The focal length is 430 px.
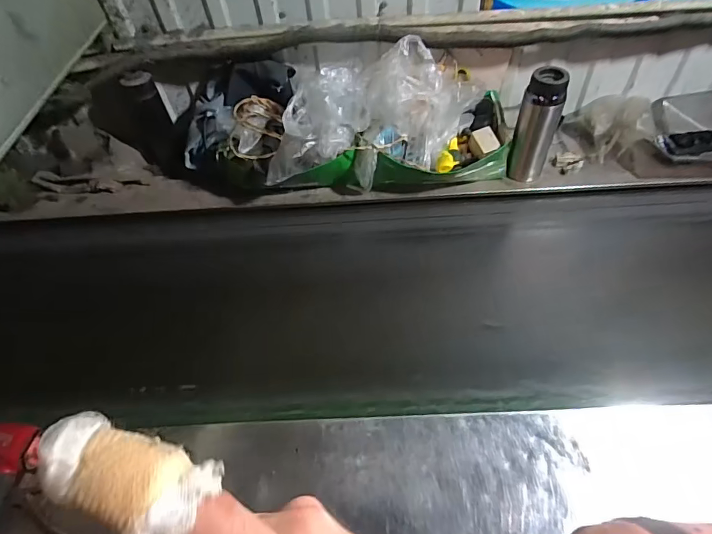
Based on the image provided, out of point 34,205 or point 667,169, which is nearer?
point 667,169

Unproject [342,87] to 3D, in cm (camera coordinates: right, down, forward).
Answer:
(-2.5, -33.2, 78.7)

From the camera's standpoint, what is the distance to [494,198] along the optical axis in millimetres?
1015

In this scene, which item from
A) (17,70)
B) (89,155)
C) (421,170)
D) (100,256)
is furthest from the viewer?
(89,155)

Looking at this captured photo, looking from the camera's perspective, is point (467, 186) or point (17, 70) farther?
point (467, 186)

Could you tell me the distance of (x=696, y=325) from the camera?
100.2 centimetres

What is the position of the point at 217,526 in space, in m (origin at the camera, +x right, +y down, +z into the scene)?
(-0.044, 0.083, 0.137)

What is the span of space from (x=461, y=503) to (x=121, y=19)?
1029mm

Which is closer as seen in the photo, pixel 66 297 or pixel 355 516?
pixel 355 516

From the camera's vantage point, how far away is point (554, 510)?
56.4 cm

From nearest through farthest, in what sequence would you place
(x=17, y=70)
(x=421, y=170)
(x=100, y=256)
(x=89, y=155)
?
(x=17, y=70), (x=421, y=170), (x=100, y=256), (x=89, y=155)

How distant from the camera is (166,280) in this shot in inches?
39.09

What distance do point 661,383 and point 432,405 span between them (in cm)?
37.6

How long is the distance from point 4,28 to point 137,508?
620mm

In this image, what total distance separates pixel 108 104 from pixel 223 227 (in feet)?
1.19

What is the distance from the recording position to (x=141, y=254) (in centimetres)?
98.2

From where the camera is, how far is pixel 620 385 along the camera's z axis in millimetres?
704

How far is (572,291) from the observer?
838 millimetres

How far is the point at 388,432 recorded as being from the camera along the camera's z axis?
628mm

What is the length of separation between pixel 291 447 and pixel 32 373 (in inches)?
23.75

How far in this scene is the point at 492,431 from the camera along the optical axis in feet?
2.04

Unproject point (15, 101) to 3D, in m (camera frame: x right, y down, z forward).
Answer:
(-0.416, -0.202, 0.520)

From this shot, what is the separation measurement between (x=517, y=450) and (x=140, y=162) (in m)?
0.99
